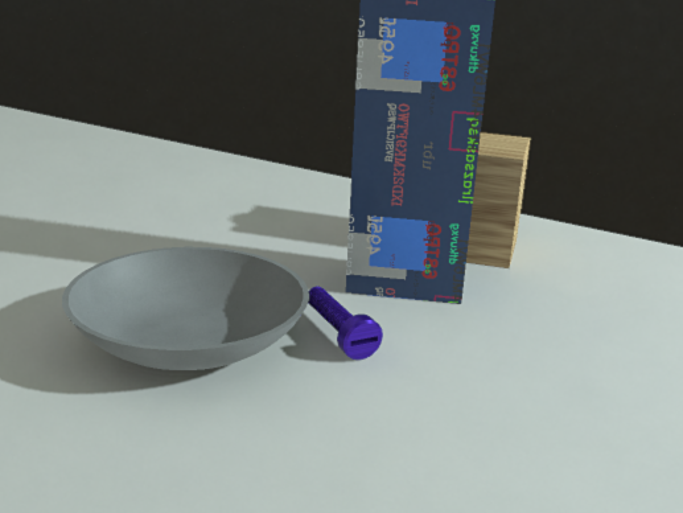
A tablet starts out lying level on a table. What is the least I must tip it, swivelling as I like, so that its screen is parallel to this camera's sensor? about 67 degrees
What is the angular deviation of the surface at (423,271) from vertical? about 0 degrees
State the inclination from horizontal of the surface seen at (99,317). about 40 degrees
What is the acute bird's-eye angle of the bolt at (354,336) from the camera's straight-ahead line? about 28 degrees
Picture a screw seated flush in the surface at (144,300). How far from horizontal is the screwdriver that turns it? about 57 degrees
